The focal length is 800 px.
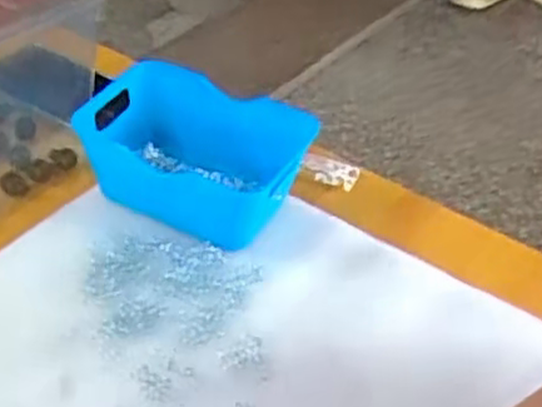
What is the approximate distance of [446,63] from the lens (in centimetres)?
167.6

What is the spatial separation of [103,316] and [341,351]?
0.151m

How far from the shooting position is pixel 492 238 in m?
0.604

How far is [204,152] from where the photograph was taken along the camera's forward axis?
602 millimetres

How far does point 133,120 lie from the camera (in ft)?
1.951

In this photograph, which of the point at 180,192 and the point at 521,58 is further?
the point at 521,58

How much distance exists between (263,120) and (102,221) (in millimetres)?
136

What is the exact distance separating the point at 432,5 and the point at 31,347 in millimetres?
1558

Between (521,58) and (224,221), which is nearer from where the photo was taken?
(224,221)

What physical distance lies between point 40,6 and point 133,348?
1067 millimetres

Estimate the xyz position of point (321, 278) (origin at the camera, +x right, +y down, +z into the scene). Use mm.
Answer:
(34, 51, 545)

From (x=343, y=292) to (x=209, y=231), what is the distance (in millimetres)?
104

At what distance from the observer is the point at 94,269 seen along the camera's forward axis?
516 millimetres

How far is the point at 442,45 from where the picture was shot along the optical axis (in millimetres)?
1721

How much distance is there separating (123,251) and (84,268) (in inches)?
1.23

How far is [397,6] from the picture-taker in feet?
6.406

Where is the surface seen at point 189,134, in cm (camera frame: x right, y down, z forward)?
(-6.1, -5.1, 59.8)

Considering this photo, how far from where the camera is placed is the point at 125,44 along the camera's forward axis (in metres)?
1.568

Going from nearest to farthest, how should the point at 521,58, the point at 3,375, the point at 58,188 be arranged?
the point at 3,375 → the point at 58,188 → the point at 521,58

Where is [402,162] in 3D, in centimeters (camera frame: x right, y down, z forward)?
(23.2, -7.2, 145.0)

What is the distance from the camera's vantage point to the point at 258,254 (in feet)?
1.806

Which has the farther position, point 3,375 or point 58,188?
point 58,188

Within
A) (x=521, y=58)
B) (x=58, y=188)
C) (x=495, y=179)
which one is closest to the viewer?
(x=58, y=188)
